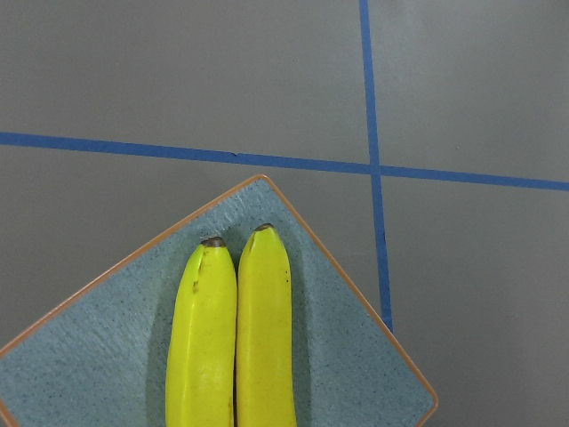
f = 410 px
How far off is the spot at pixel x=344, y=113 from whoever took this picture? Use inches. 16 inches
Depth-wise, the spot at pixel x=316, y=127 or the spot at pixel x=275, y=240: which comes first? The spot at pixel x=275, y=240
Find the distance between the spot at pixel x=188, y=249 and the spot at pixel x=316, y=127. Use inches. 7 inches
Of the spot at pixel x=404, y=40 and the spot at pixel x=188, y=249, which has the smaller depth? The spot at pixel x=188, y=249
